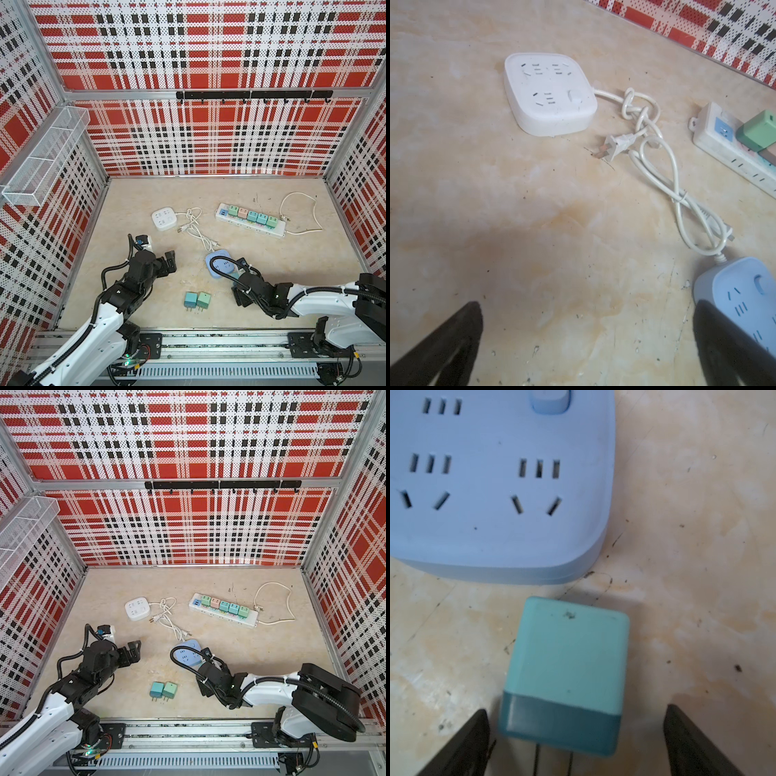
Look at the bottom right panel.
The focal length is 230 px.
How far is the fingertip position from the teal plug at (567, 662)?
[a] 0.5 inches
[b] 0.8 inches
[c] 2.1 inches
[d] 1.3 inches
[d] 1.3 inches

